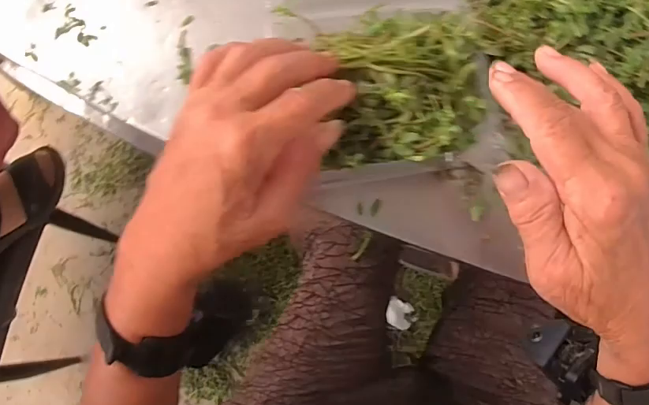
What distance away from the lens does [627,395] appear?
21.7cm

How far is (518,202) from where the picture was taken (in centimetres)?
19.3

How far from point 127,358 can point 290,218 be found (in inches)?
4.96

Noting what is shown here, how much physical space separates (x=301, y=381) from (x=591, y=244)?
32.4cm

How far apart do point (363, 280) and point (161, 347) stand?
0.239 metres

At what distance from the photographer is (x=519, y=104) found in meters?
0.199

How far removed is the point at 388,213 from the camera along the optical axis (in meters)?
0.301

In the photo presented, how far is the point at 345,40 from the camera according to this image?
269 mm

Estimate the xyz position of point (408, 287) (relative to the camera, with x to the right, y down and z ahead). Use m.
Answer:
(0.167, 0.179, 0.984)

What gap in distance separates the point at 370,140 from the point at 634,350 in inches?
7.18

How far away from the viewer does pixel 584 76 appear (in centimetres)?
20.7

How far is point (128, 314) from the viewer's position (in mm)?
242

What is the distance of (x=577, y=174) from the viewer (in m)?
0.182

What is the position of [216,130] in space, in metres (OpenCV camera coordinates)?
(-0.050, -0.031, 0.217)

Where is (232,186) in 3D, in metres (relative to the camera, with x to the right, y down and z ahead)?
(-0.042, -0.007, 0.221)

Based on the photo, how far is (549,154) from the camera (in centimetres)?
19.0
